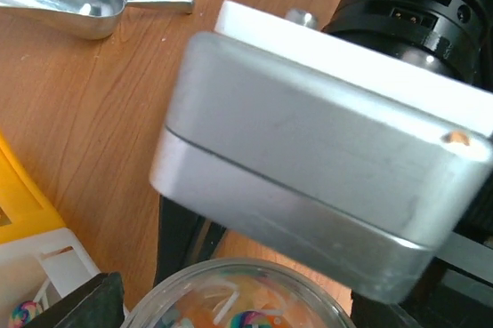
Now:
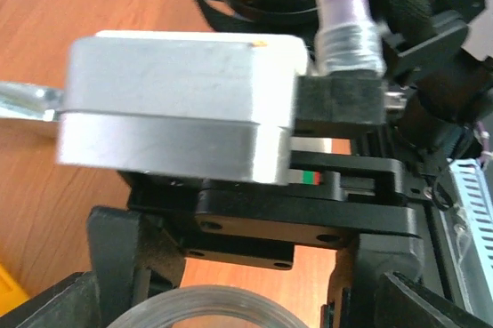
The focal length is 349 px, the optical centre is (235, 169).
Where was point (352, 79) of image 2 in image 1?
moved
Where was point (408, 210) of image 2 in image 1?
moved
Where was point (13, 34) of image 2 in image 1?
out of view
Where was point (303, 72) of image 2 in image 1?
moved
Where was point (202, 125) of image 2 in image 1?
moved
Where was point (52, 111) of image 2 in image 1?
[88, 7]
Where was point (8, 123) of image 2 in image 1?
[36, 16]
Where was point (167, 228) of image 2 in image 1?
moved
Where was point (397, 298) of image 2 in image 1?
on the gripper
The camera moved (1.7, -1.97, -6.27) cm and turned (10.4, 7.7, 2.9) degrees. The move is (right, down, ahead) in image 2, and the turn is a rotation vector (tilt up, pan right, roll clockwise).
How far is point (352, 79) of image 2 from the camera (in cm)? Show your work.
In image 1: it moved, so can't triangulate
Estimated depth ≈ 6.4 cm
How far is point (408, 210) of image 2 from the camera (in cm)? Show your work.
In image 1: it moved, so can't triangulate
Estimated depth ≈ 10.6 cm
